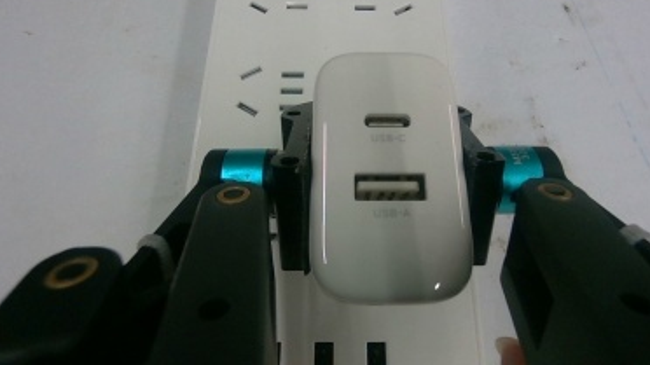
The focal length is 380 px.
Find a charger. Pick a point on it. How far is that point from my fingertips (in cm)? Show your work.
Where the fingertips would meet: at (372, 176), depth ~ 11.2 cm
Charger: at (392, 179), depth ~ 8.7 cm
Ahead = object depth - fingertip depth = 8.7 - 11.2 = -2.5 cm
Right of the fingertips ~ 0.3 cm
Down from the fingertips ~ -0.1 cm
Total distance = sqrt(ahead**2 + right**2 + down**2) = sqrt((-2.5)**2 + 0.3**2 + (-0.1)**2) = 2.5 cm
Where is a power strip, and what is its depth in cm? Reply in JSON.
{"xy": [329, 25], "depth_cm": 13.7}
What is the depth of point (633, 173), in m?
0.151
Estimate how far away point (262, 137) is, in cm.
12.2
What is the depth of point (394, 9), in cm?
14.1
